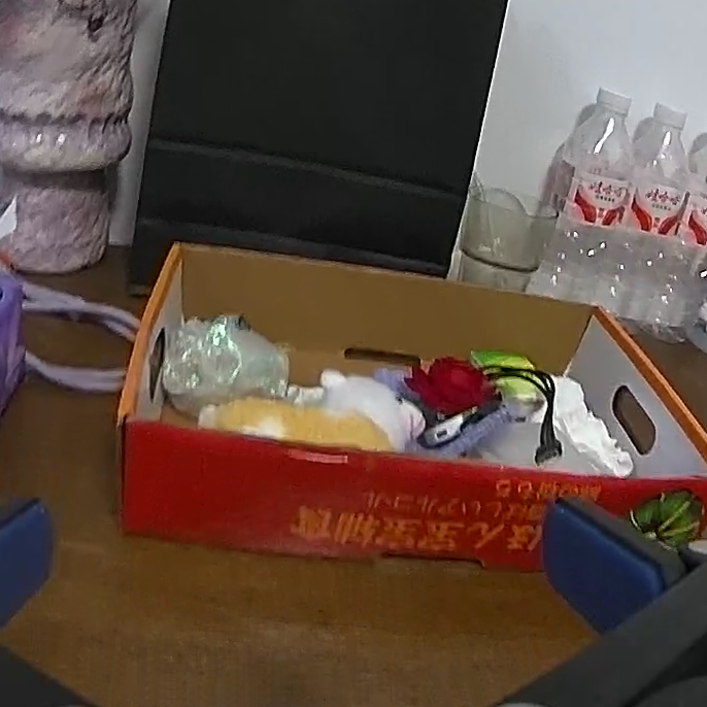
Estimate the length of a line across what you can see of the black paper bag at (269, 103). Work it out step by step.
Actual span ~ 25.2 cm
Edges: (156, 83), (477, 141)
Apparent span = sqrt((477 - 156)**2 + (141 - 83)**2) = 326 px
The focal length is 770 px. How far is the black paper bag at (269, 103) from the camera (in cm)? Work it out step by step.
Distance from the camera = focal length * actual span / apparent span = 770 * 25.2 / 326 = 59.5 cm
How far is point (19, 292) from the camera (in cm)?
45.7
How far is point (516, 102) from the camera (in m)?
0.69
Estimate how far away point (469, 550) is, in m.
0.39
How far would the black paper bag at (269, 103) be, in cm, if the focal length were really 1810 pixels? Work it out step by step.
Distance from the camera = focal length * actual span / apparent span = 1810 * 25.2 / 326 = 139.9 cm
